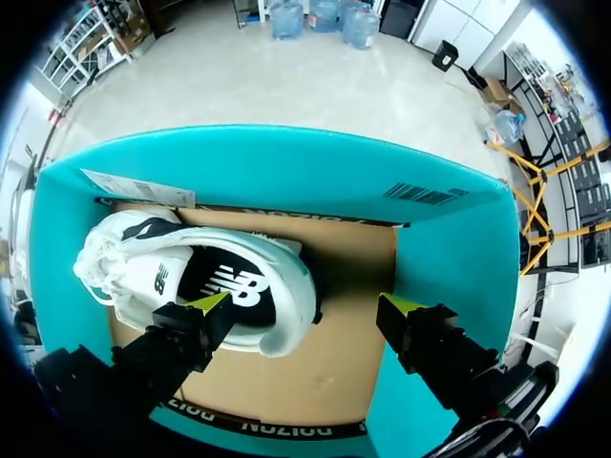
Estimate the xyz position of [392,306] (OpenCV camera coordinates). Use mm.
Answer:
(44, 42, 91)

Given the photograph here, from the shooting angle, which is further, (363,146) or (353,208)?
(353,208)

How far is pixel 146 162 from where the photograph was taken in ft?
0.267

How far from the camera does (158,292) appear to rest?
10.8 cm

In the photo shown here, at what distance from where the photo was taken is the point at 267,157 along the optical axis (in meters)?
0.080

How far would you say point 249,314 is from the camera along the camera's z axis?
14.7cm

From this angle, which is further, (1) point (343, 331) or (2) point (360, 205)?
(1) point (343, 331)

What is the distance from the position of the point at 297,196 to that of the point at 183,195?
3.60 inches

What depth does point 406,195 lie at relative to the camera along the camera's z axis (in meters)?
0.100

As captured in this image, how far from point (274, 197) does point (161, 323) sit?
0.100 m

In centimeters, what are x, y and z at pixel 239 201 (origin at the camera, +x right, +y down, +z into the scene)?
(-5.2, -1.8, 14.8)

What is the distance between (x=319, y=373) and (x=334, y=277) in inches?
4.59

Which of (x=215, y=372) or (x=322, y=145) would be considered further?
(x=215, y=372)

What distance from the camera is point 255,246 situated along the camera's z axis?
0.121 m

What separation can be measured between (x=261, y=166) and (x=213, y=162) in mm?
24

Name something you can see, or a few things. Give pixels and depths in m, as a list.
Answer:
- shoe (272,259): 0.114 m

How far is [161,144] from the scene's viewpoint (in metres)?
0.067

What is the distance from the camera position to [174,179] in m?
0.106
